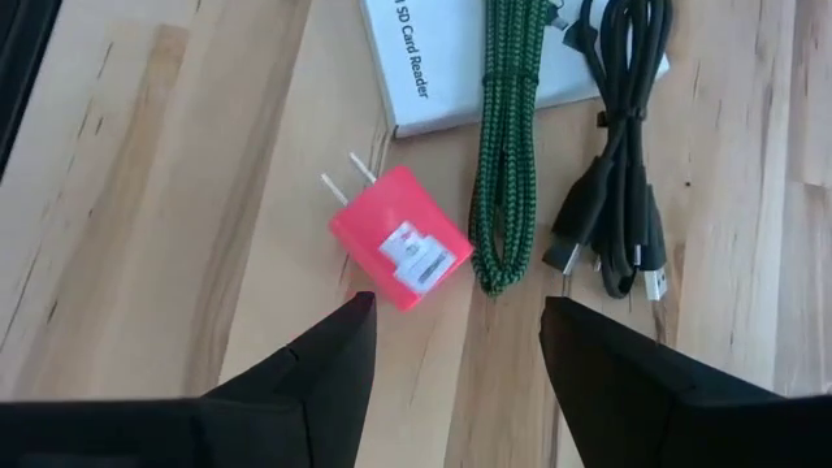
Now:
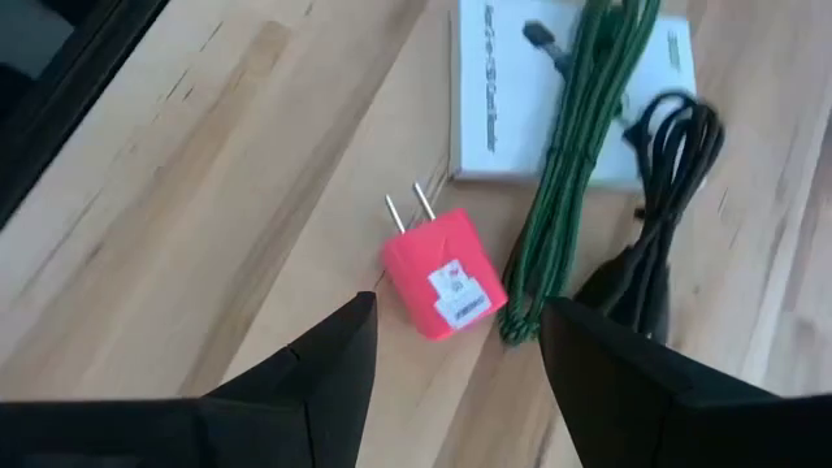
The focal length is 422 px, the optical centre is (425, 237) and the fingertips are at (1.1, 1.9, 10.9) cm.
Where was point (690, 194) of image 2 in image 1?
[650, 82]
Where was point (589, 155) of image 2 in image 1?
[528, 72]
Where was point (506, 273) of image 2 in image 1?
[470, 220]
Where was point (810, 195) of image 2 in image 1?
[794, 51]
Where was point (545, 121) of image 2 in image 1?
[474, 47]
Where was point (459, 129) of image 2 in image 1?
[384, 82]
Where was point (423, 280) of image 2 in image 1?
[376, 251]
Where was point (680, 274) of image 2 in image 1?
[666, 170]
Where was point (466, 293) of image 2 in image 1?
[424, 254]
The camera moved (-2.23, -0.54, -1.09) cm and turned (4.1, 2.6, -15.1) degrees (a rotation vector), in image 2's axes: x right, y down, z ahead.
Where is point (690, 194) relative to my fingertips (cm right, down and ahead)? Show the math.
Match in image 1: (650, 82)
Lens distortion: small
Corrected for the turn = (650, 82) rotated by (-4.1, -2.6, 15.1) degrees = (649, 177)
Shift in x = 649 - 690 = -41 px
Pixels from centre = 649 - 425 = 224 px
Depth = (focal length · move right - pixels from centre · move ahead) / shift = (422 · (-2.23) - 224 · (-1.09)) / (-41) = (-941.06 - (-244.16)) / (-41) = -696.9 / (-41) = 17.0 cm
Right of the camera = (x - centre x) · depth / focal length = (690 - 425) · 17.0 / 422 = 10.7 cm
Down from the camera = (y - centre y) · depth / focal length = (194 - 237) · 17.0 / 422 = -1.7 cm
Offset = (right, down, depth) - fingertips = (10.7, -1.7, 17.0) - (1.1, 1.9, 10.9) = (9.6, -3.6, 6.1) cm
Between the fingers? no
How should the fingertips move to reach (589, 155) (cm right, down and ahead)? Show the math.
Match in image 1: (528, 72)
Lens distortion: small
Corrected for the turn = (528, 72) rotated by (-4.1, -2.6, 15.1) degrees = (540, 136)
Shift in x = 540 - 589 = -49 px
Pixels from centre = 540 - 425 = 115 px
Depth = (focal length · move right - pixels from centre · move ahead) / shift = (422 · (-2.23) - 115 · (-1.09)) / (-49) = (-941.06 - (-125.35)) / (-49) = -815.71 / (-49) = 16.6 cm
Right of the camera = (x - centre x) · depth / focal length = (589 - 425) · 16.6 / 422 = 6.5 cm
Down from the camera = (y - centre y) · depth / focal length = (155 - 237) · 16.6 / 422 = -3.2 cm
Offset = (right, down, depth) - fingertips = (6.5, -3.2, 16.6) - (1.1, 1.9, 10.9) = (5.4, -5.1, 5.7) cm
Between the fingers? no
